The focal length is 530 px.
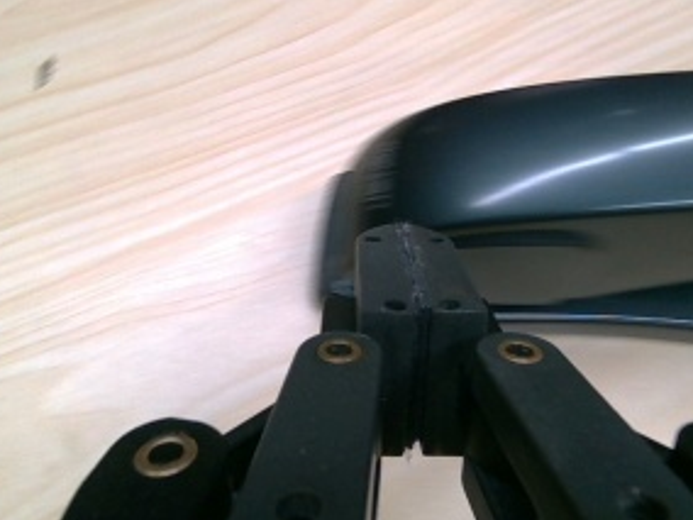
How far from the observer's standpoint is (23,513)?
148mm

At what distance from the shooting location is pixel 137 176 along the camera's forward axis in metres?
0.19

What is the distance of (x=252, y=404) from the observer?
0.16 metres

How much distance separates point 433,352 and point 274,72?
0.543ft

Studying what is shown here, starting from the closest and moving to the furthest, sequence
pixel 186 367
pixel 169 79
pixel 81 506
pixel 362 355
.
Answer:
pixel 81 506, pixel 362 355, pixel 186 367, pixel 169 79

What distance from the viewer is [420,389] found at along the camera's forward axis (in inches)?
3.31

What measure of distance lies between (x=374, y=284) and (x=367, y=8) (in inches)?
7.08

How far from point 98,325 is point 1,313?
0.106ft

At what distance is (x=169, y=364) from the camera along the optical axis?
165mm

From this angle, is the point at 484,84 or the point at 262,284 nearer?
the point at 262,284

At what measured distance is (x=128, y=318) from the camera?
171mm

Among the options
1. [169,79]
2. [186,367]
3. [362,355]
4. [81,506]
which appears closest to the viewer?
[81,506]

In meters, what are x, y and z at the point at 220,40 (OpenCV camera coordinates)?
(-0.052, -0.091, 0.221)

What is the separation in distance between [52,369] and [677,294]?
0.20 metres

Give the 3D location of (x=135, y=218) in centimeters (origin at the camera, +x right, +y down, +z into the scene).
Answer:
(-7.3, -1.4, 18.6)

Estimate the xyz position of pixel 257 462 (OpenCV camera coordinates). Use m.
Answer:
(-0.009, 0.021, 0.056)

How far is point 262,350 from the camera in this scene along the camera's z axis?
16.7cm

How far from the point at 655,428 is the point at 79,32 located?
10.21 inches

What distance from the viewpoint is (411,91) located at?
0.689ft

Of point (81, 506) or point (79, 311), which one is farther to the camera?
point (79, 311)

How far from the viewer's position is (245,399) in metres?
0.16

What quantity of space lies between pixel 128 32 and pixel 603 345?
0.718ft
